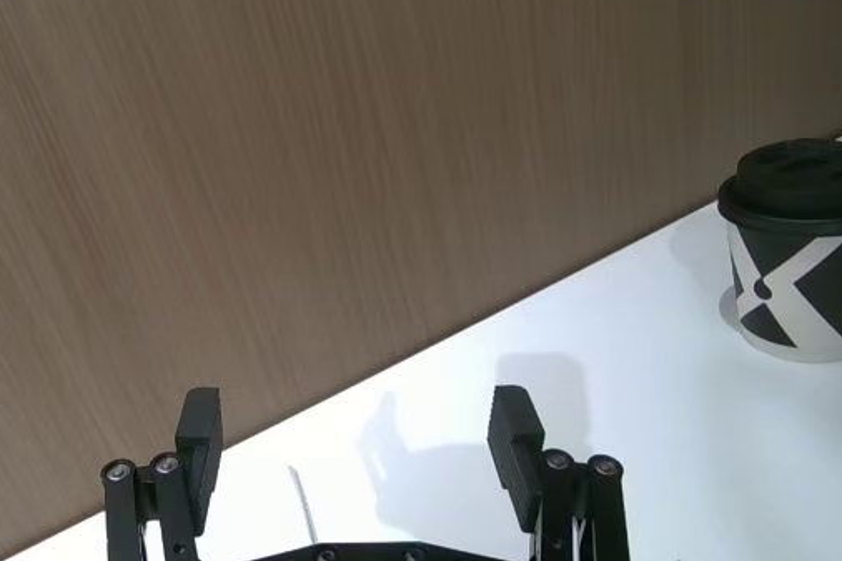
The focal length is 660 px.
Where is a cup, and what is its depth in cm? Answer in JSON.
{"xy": [794, 200], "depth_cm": 33.0}
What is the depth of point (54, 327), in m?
0.37
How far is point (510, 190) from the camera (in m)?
0.48
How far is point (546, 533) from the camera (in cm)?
14.4
